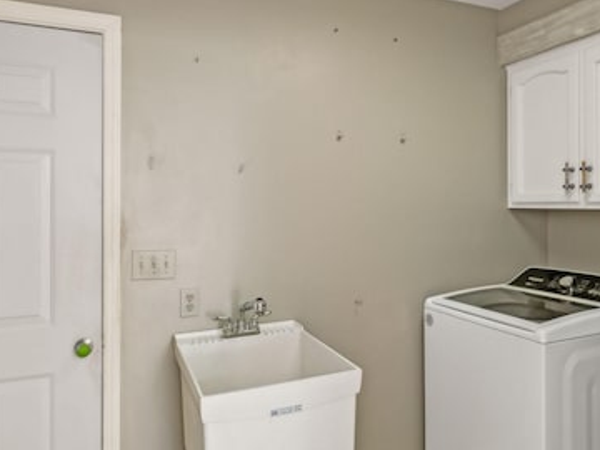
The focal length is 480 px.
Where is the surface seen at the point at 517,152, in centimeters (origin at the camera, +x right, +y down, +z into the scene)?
(108, -36, 236)

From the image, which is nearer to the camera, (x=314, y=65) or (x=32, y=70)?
(x=32, y=70)

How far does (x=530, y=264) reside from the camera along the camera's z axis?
8.28 feet

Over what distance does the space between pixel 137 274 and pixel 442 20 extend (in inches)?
71.6

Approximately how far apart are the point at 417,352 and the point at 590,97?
1.35m

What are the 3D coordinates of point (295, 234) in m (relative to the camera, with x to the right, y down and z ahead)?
(-0.02, 0.04, 2.06)

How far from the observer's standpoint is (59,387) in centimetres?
174

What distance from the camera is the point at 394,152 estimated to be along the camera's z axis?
2.24m

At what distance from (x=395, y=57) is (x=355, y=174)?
0.59 m

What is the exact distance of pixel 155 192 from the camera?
6.05ft

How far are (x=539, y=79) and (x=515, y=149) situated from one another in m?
0.34

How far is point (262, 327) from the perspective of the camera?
78.2 inches

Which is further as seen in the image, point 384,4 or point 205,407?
point 384,4

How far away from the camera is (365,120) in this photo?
7.13 feet

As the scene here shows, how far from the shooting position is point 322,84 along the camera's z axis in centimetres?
209

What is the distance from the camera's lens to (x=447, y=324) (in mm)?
2080

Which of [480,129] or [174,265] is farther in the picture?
[480,129]

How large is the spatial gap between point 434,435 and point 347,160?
1.31 m

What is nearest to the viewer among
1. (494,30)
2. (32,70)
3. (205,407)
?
(205,407)

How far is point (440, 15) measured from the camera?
2.31 m

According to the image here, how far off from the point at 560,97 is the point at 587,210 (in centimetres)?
58

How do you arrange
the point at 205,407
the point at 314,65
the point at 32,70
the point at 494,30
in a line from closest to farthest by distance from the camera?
1. the point at 205,407
2. the point at 32,70
3. the point at 314,65
4. the point at 494,30

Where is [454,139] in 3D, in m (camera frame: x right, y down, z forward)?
(0.76, -0.42, 2.35)
